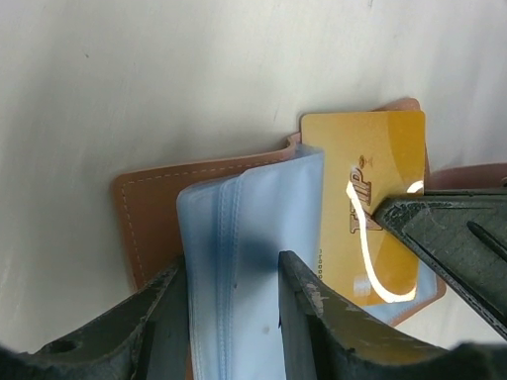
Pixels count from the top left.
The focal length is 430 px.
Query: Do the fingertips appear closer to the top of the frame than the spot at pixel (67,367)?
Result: Yes.
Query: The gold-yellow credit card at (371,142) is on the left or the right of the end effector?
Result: Right!
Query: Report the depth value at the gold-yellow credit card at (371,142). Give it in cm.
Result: I'd estimate 17.8 centimeters.
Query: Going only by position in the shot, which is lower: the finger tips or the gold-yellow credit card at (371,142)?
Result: The finger tips are lower in the shot.
